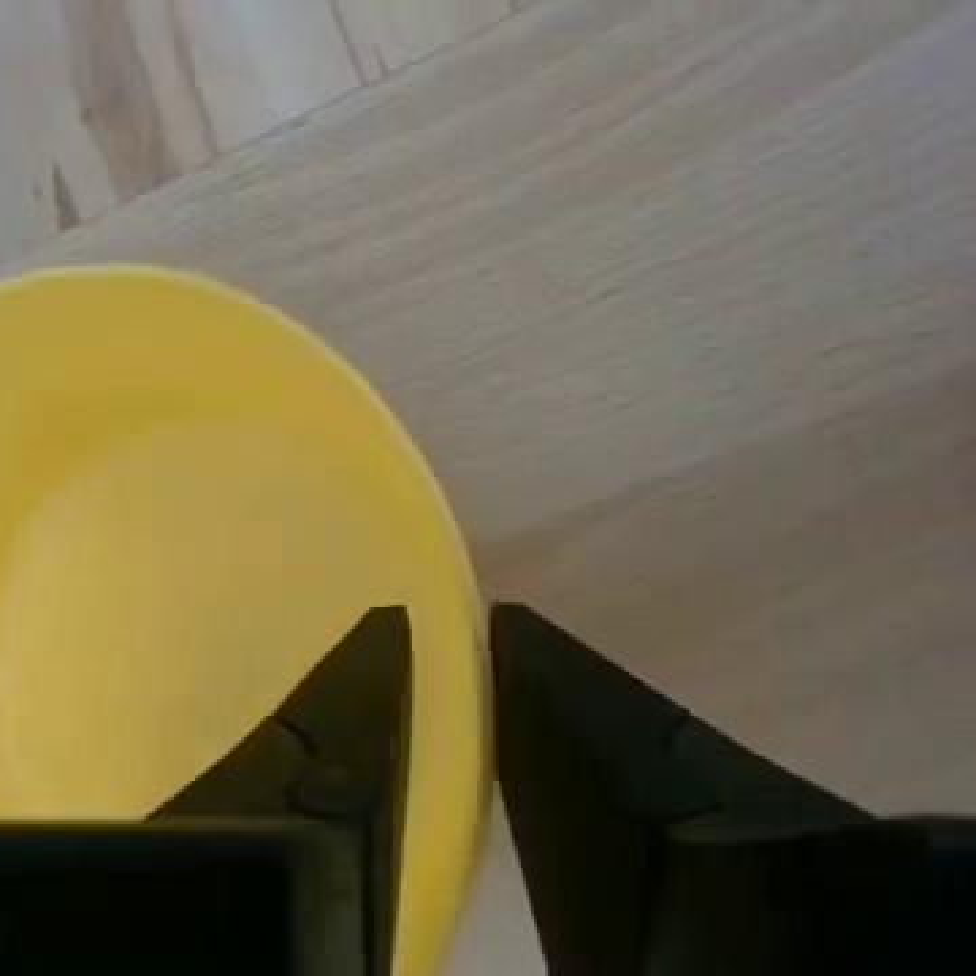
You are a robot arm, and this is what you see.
Input: How far left or right should I steer the arm to line up with the yellow mini bowl located at [71, 540]?
Output: left 6.2 centimeters
Input: Moving forward 7 centimeters along where it's aimed, does the hand stay short of the yellow mini bowl located at [71, 540]? Write 1 for yes and 0 for no.
Output: 0
